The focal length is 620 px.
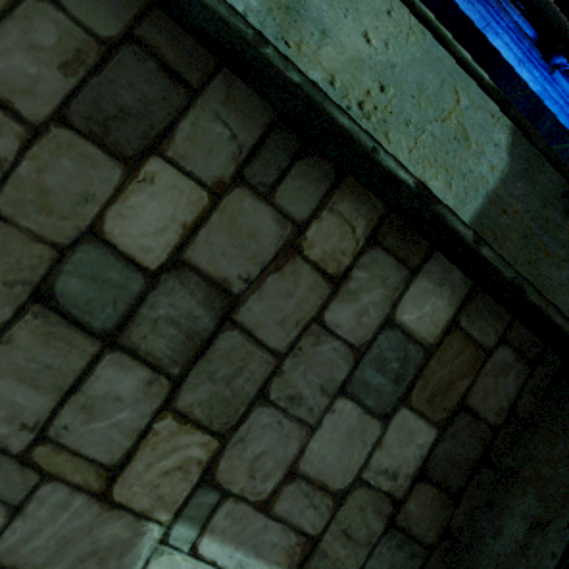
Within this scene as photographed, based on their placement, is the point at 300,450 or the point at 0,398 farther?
the point at 300,450

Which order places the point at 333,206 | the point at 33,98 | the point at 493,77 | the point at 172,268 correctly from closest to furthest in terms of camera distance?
1. the point at 33,98
2. the point at 172,268
3. the point at 333,206
4. the point at 493,77

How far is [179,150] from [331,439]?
1.51 m

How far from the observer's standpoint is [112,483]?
2746 millimetres

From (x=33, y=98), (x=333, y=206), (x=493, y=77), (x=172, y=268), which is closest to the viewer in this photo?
(x=33, y=98)

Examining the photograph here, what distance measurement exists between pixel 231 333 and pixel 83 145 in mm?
969

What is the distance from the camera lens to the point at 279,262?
2859 mm

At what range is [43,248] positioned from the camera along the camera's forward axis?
258cm

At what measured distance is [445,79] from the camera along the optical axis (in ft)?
8.33

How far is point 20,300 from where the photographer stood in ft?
8.46

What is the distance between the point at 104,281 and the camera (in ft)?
8.70

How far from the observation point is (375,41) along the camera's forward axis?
243 centimetres

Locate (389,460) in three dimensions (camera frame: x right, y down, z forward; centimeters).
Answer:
(55, 90, 313)

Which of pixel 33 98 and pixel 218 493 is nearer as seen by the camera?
pixel 33 98

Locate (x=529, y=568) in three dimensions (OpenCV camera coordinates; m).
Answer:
(1.22, 1.40, 2.92)

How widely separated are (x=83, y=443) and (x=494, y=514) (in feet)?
6.80

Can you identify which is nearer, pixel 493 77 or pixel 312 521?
pixel 312 521

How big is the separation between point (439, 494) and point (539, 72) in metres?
5.01

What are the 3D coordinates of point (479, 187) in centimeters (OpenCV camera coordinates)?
(88, -44, 265)

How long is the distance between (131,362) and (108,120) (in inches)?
38.5

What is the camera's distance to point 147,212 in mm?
2669

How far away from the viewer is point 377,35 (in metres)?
2.43

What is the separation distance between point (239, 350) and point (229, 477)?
0.57 m
